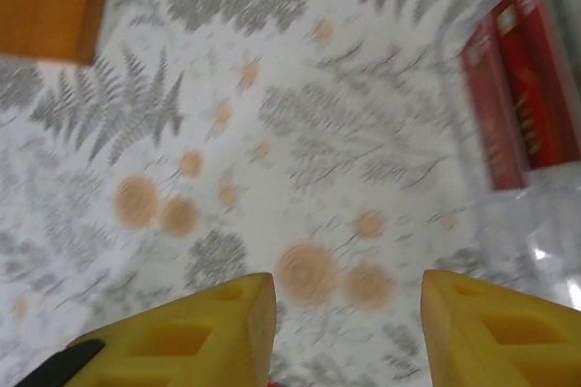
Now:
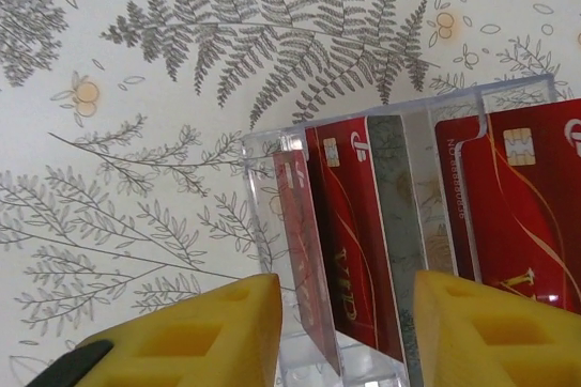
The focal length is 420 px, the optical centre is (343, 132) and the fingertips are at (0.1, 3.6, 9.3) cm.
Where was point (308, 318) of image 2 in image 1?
[498, 167]
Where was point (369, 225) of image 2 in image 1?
[542, 63]
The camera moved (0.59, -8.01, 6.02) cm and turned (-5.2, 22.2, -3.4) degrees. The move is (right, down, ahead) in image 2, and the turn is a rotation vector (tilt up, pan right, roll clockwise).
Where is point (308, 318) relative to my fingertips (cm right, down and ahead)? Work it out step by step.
In image 1: (498, 167)
Lens distortion: small
Corrected for the turn = (498, 167) rotated by (5.2, -22.2, 3.4) degrees = (327, 131)
Disparity in y = 131 - 318 = -187 px
Pixels from centre = 131 - 132 = -1 px
Depth = (focal length * move down - pixels from centre * move ahead) / disparity = (420 * (-8.01) - (-1) * 6.02) / (-187) = (-3364.2 - (-6.02)) / (-187) = -3358.18 / (-187) = 18.0 cm
Right of the camera = (x - centre x) * depth / focal length = (308 - 343) * 18.0 / 420 = -1.5 cm
Down from the camera = (y - centre y) * depth / focal length = (318 - 132) * 18.0 / 420 = 8.0 cm
Offset = (right, down, depth) - fingertips = (-1.5, 8.0, 18.0) - (0.1, 3.6, 9.3) = (-1.6, 4.4, 8.7) cm
Would the fingertips close on that exact spot? no
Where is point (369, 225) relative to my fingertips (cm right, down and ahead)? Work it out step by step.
In image 1: (542, 63)
Lens distortion: small
Corrected for the turn = (542, 63) rotated by (5.2, -22.2, 3.4) degrees = (372, 38)
Disparity in y = 38 - 225 = -187 px
Pixels from centre = 38 - 132 = -94 px
Depth = (focal length * move down - pixels from centre * move ahead) / disparity = (420 * (-8.01) - (-94) * 6.02) / (-187) = (-3364.2 - (-565.88)) / (-187) = -2798.32 / (-187) = 15.0 cm
Right of the camera = (x - centre x) * depth / focal length = (369 - 343) * 15.0 / 420 = 0.9 cm
Down from the camera = (y - centre y) * depth / focal length = (225 - 132) * 15.0 / 420 = 3.3 cm
Offset = (right, down, depth) - fingertips = (0.9, 3.3, 15.0) - (0.1, 3.6, 9.3) = (0.8, -0.3, 5.7) cm
Would the fingertips close on that exact spot? no
